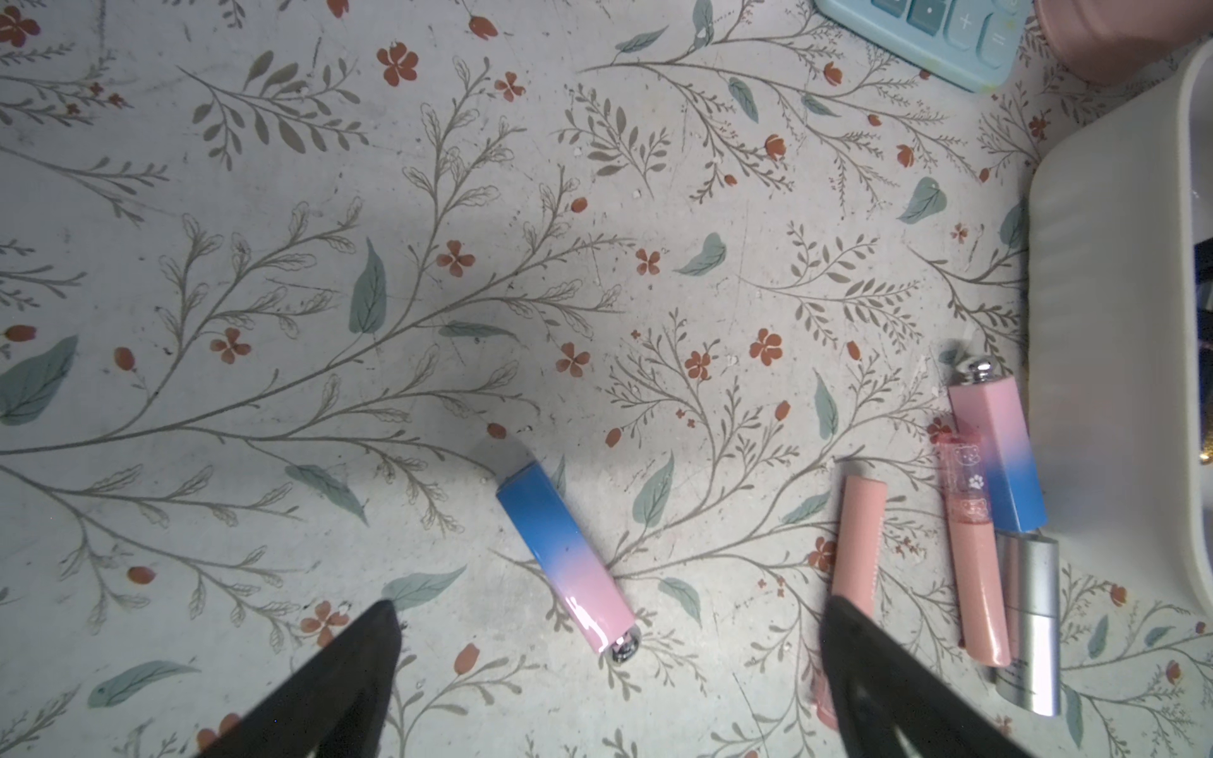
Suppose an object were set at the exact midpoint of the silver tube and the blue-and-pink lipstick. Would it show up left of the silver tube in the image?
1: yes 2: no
1
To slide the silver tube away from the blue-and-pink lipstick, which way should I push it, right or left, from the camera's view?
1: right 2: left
1
